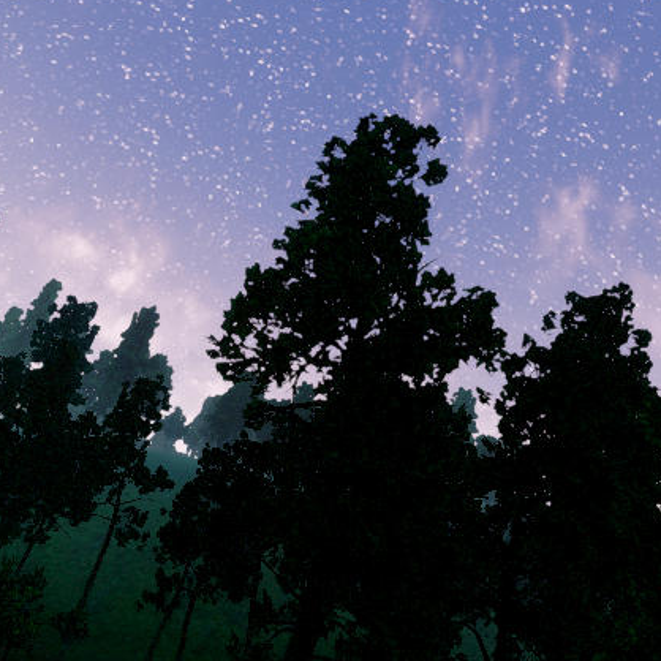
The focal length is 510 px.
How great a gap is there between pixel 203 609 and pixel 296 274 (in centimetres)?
5910

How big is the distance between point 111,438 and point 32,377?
14.2 metres

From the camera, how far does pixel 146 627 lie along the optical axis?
62.5 m

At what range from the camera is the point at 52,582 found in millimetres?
69235

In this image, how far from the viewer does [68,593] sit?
6764 cm

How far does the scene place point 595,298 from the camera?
4570 centimetres

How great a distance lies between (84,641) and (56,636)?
309 cm

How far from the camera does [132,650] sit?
187 feet

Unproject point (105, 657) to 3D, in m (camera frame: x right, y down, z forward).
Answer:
(-24.46, 35.25, 53.87)

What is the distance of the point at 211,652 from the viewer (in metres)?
61.5

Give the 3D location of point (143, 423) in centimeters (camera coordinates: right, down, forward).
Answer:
(-2341, 1146, 6168)

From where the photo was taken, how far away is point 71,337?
7668 centimetres

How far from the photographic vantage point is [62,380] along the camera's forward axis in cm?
6568

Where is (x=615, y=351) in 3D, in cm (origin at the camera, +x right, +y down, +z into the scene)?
(2321, 171, 4308)

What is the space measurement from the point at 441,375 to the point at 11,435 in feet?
184

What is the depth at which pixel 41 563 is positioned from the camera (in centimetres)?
7316
